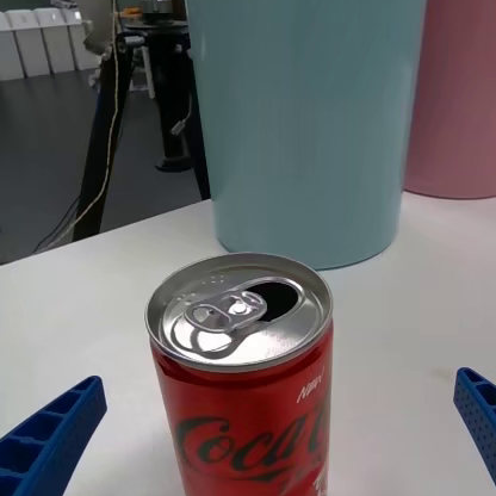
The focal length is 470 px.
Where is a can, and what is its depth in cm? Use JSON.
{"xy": [245, 413], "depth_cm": 11.8}
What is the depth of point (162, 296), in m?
0.134
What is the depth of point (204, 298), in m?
0.135
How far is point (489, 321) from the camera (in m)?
0.275
